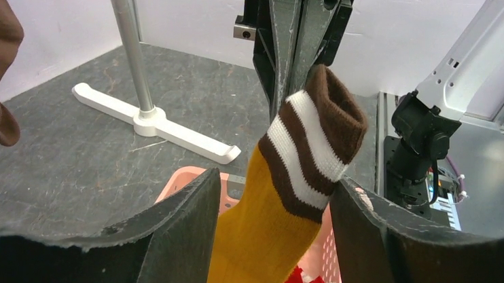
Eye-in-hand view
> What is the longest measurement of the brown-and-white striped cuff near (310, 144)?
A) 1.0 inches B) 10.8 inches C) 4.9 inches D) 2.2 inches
D) 2.2 inches
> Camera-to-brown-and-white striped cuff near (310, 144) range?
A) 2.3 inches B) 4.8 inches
B) 4.8 inches
